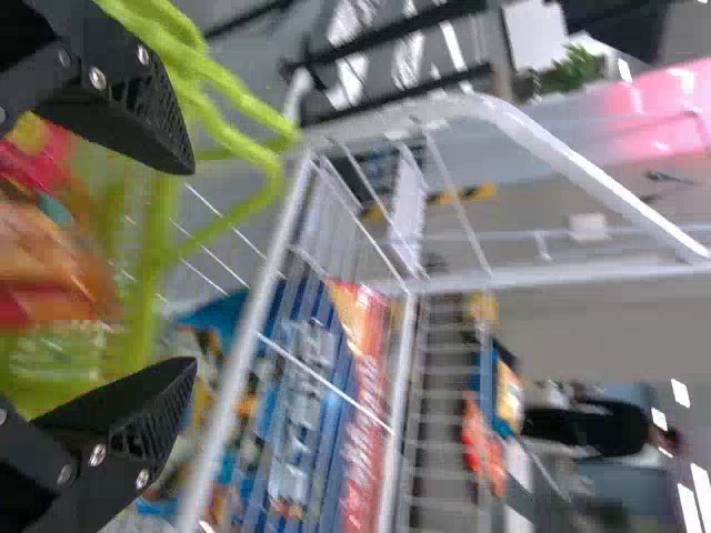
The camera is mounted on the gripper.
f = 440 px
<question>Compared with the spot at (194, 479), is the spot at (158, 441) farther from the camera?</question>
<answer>No</answer>
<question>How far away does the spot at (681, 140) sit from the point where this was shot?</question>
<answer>The spot at (681, 140) lies at roughly 1689 mm from the camera.</answer>
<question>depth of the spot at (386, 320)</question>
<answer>The spot at (386, 320) appears at a camera distance of 512 mm.</answer>
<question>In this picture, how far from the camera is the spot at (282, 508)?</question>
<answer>The range from the camera to the spot at (282, 508) is 385 mm.</answer>
